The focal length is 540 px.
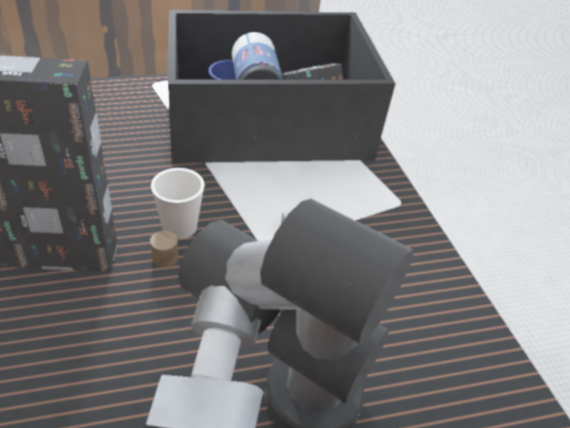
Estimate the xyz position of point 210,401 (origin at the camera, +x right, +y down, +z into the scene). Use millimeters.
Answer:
(-72, 181, 519)

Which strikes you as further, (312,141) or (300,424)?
(312,141)

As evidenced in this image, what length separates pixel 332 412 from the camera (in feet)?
2.15

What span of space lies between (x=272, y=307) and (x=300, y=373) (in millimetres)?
102

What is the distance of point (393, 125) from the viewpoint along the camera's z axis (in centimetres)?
250.7

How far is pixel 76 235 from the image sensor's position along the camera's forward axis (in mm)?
760

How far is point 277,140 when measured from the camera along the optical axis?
1.02 meters

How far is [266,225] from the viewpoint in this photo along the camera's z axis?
925 millimetres

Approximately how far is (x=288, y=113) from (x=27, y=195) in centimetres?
47.6

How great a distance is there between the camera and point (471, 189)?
2.22 metres

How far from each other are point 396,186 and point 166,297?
19.25 inches

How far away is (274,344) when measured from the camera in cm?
59.4

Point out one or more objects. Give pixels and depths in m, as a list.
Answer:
- cylinder (164, 248): 0.810 m
- cup (178, 212): 0.829 m
- jar (255, 58): 0.979 m
- box (19, 157): 0.661 m

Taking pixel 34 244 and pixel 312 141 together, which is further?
pixel 312 141

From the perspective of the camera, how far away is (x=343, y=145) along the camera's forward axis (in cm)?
105.4

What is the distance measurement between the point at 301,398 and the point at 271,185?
45.5 cm

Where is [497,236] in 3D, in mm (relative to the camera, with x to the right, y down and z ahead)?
(767, 83, 2028)
